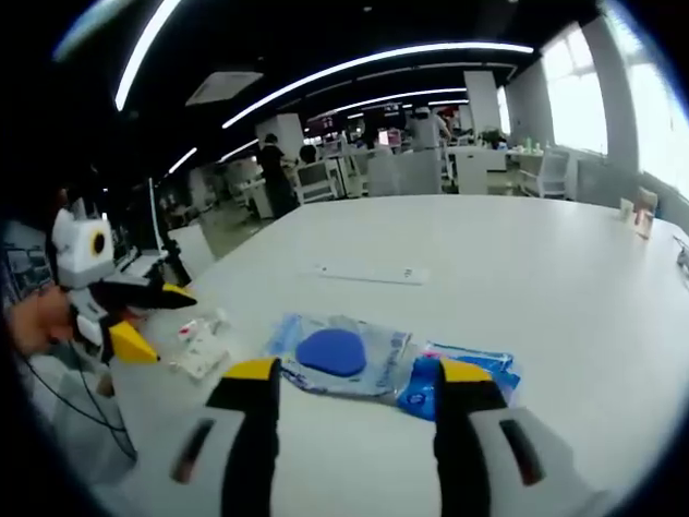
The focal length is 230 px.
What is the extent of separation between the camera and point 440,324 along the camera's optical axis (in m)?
0.318

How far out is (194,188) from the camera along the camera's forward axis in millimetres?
4789

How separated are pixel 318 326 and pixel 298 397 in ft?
0.408

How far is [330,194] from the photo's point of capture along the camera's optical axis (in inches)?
115.34

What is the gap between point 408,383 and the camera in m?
0.230

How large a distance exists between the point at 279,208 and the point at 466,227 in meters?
3.507

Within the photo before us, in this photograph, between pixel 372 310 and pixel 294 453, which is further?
pixel 372 310

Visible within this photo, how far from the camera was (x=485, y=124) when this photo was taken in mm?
3818

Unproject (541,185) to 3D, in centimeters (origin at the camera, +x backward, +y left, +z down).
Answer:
(-159.3, -198.5, -75.2)

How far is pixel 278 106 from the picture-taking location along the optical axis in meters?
4.697

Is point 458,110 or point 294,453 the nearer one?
point 294,453

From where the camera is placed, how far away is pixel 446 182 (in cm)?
261.8

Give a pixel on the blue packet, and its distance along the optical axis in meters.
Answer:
(421, 392), 0.218 meters

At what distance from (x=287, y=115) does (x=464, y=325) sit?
6.366 meters

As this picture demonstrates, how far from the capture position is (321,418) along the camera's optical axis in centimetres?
23.0

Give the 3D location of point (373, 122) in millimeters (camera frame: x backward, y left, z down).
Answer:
(-2837, -395, -1938)

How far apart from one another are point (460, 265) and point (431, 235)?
6.55 inches

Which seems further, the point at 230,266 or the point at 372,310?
the point at 230,266
